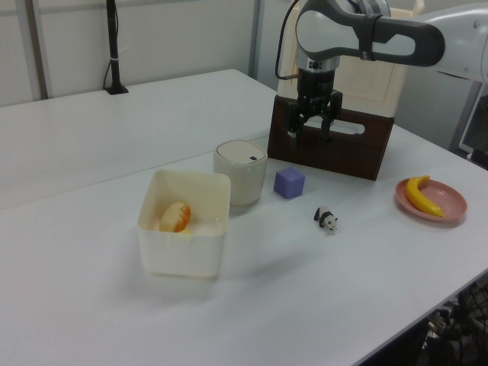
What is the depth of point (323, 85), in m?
0.923
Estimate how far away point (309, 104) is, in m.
0.961
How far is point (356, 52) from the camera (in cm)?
71.9
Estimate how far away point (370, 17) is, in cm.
69.4
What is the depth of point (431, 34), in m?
0.637
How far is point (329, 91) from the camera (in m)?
0.937
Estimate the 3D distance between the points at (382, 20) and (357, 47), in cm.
5.4
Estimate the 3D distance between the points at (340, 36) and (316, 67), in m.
0.172
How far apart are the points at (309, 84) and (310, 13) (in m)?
0.195
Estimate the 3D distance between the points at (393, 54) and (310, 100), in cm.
29.0
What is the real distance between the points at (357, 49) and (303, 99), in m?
0.241
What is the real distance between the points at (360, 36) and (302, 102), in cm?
26.0
